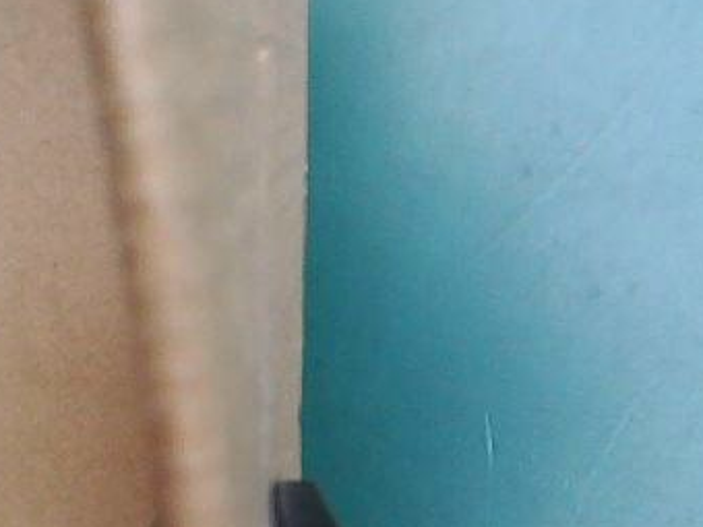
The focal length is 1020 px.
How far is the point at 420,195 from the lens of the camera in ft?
0.691

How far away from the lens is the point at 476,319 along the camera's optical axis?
0.214 meters

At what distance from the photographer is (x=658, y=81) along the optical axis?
0.203 meters

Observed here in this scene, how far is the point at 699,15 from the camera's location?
200 millimetres

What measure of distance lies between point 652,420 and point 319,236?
76 millimetres

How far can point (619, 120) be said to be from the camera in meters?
0.205

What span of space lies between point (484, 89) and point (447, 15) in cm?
1.6

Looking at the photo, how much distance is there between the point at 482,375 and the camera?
0.216 metres

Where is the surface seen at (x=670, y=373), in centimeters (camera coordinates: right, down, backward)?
(6.3, 2.2, -21.2)

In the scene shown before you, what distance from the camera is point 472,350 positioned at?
215 mm

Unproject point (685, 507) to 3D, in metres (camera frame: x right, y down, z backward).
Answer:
(0.067, 0.050, -0.216)

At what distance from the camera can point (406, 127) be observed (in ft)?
0.682

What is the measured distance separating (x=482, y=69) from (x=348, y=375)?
0.223ft

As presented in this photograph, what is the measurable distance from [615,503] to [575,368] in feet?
0.096

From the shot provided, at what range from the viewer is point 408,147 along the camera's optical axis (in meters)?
0.209

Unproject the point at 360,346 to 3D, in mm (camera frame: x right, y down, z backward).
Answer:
(2, 17, -216)
